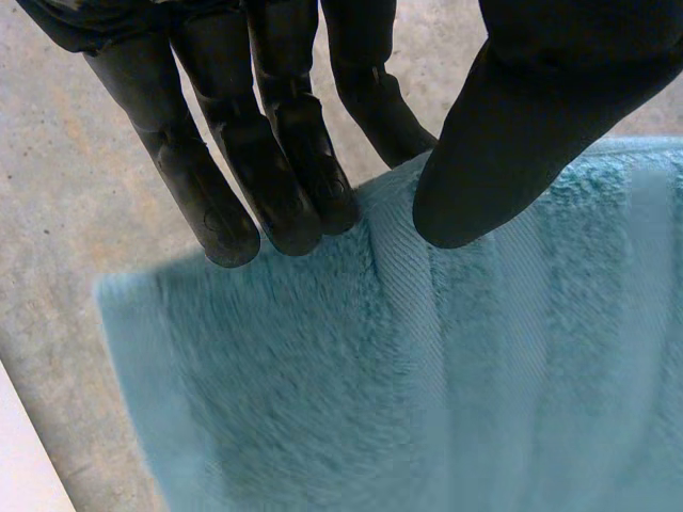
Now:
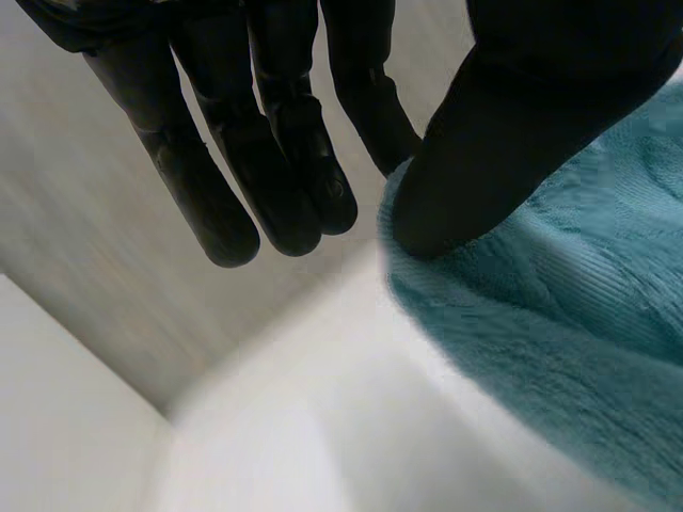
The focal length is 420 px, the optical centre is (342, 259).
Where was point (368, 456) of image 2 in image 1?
out of view
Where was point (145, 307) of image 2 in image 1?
[133, 464]
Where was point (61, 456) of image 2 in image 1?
out of view
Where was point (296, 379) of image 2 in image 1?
out of view
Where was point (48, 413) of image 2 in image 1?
out of view
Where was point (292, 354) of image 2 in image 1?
out of view
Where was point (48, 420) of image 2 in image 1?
out of view
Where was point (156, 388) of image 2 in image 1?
out of view
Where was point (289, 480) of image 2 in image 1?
out of view
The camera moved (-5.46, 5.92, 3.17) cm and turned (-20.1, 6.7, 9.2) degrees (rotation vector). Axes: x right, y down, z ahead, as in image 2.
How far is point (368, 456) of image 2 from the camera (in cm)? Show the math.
Same point in image 1: out of view, so can't triangulate
Estimated depth ≈ 30.9 cm
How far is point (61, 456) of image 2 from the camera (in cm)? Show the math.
Same point in image 1: out of view, so can't triangulate
Estimated depth ≈ 42.0 cm
